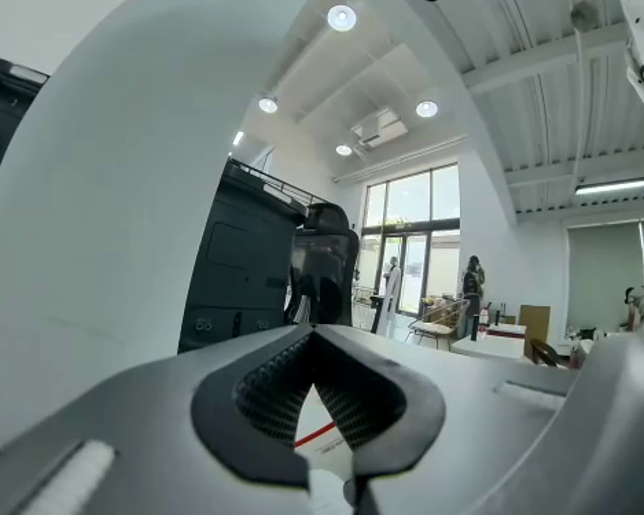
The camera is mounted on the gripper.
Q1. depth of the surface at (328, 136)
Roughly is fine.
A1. 6.4 m.

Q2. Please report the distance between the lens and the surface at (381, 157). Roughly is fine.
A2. 6.3 m.

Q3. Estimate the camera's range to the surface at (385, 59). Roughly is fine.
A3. 3.3 m.

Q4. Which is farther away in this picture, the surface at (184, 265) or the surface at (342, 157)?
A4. The surface at (342, 157).

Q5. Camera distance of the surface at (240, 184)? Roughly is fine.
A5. 0.6 m.

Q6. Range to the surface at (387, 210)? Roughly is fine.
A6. 6.7 m.

